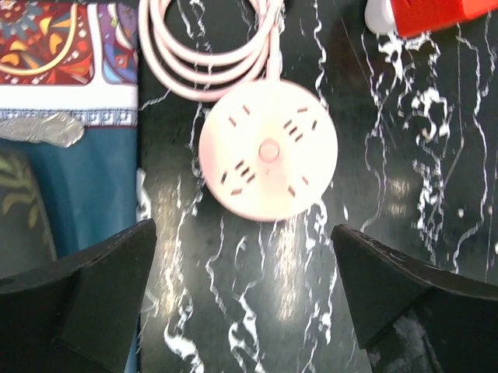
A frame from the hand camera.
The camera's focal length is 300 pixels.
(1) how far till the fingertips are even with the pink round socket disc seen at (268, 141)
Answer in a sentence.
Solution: The along-axis distance from the fingertips to the pink round socket disc seen at (268, 141) works out to 8.4 cm.
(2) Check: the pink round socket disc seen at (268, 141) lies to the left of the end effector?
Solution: No
